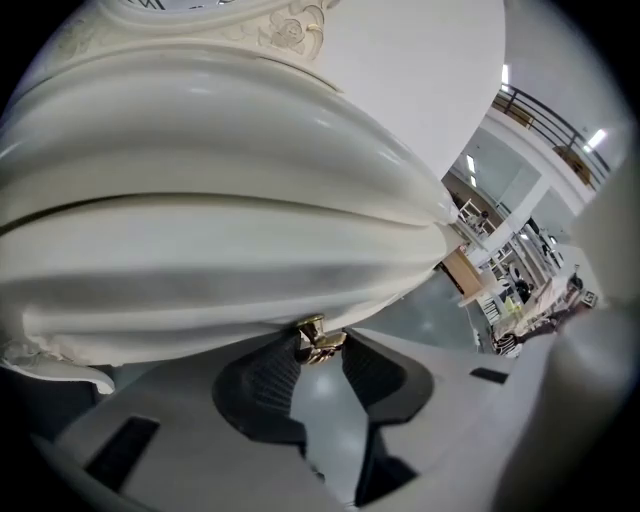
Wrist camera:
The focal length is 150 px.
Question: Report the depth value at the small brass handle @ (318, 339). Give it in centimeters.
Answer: 8.7

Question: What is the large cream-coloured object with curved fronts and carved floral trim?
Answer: A piece of furniture, like a dresser

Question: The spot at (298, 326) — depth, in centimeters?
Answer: 8.9

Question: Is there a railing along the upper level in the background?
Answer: Yes, there is.

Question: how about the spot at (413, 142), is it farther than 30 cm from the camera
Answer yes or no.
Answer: Yes.

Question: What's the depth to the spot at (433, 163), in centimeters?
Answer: 81.6

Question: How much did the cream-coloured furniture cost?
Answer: Can't tell from the photo.

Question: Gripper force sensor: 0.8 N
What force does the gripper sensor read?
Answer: 0.8 N

